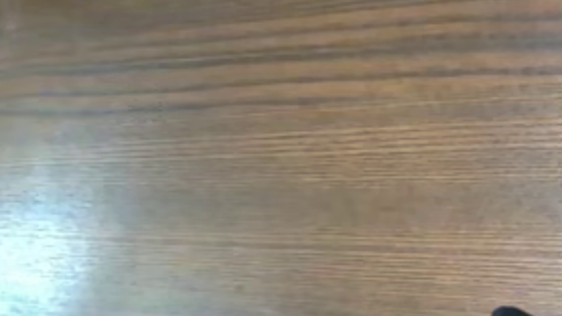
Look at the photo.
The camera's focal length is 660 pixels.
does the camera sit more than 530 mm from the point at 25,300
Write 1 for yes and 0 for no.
0
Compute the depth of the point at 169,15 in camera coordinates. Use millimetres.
About 285 mm.
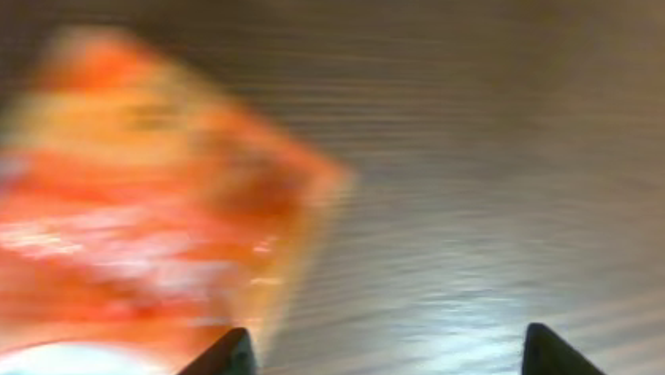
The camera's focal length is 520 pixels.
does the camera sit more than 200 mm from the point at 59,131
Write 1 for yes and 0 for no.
0
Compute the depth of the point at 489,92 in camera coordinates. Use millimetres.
About 153 mm.
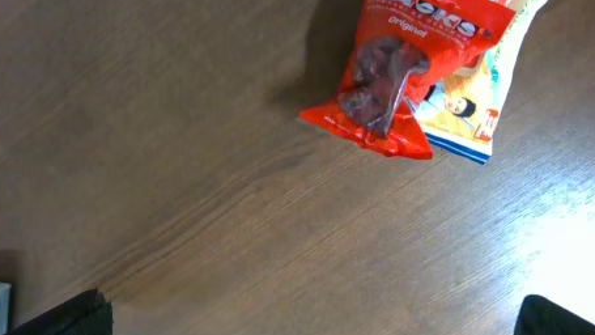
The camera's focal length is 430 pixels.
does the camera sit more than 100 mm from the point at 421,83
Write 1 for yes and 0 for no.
1
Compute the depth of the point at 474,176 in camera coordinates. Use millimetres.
About 387 mm.
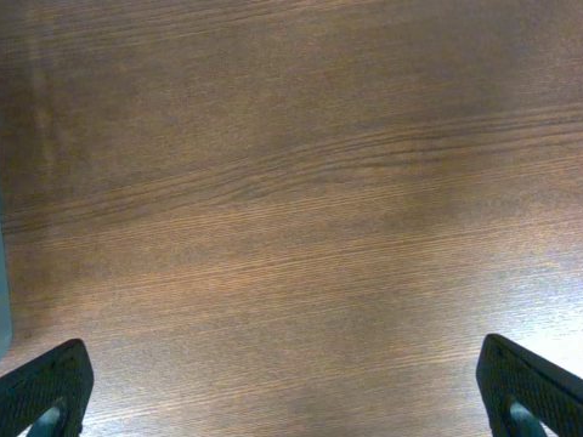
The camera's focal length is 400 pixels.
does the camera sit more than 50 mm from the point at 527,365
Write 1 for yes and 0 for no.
1
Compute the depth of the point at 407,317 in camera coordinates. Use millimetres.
About 342 mm.
